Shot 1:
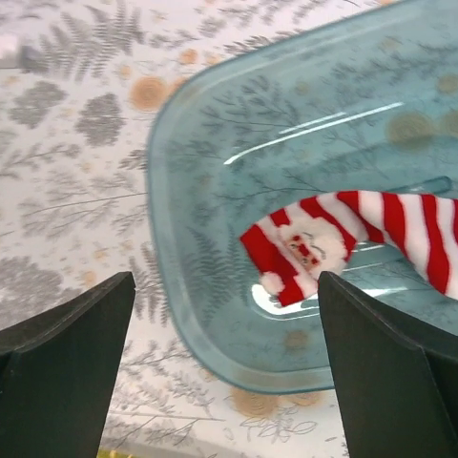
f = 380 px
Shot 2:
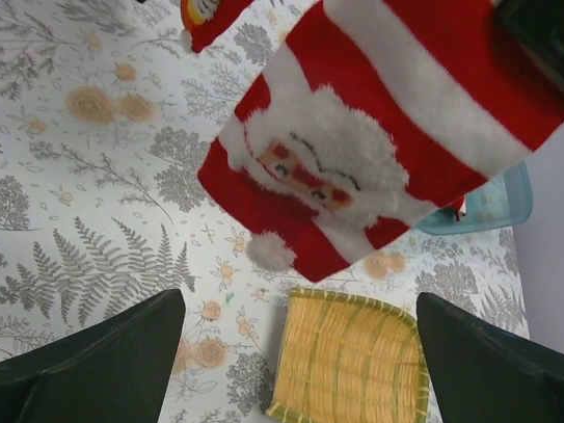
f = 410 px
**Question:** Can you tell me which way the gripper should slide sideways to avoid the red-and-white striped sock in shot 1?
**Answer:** Left

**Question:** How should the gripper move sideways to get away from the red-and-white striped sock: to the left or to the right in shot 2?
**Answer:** Left

